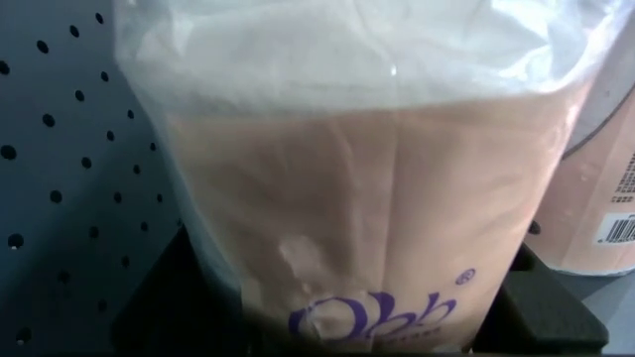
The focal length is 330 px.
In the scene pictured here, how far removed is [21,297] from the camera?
0.415ft

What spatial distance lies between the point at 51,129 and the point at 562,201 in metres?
0.254

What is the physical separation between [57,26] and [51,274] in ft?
0.402

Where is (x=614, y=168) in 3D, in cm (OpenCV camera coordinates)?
(13.1, -0.6, 14.0)

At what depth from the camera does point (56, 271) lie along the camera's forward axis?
14.2 cm

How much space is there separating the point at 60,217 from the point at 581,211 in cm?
25.3

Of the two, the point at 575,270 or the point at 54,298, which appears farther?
the point at 575,270

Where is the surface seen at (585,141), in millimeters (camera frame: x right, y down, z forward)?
(119, -18, 140)

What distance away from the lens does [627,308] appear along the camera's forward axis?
0.180m

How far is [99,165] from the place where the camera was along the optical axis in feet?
0.577

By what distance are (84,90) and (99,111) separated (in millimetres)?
12

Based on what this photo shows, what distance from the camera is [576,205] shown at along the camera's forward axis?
0.526 feet

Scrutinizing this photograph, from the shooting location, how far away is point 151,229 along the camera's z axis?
20.4 cm

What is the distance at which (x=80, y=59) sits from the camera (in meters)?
0.174

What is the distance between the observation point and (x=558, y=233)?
0.575 ft

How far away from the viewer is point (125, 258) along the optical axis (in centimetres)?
18.3

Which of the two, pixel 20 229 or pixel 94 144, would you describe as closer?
pixel 20 229

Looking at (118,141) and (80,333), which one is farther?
(118,141)

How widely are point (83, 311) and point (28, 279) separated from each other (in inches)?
1.21

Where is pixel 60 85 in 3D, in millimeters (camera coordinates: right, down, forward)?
(-127, -48, 161)

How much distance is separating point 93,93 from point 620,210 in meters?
0.277
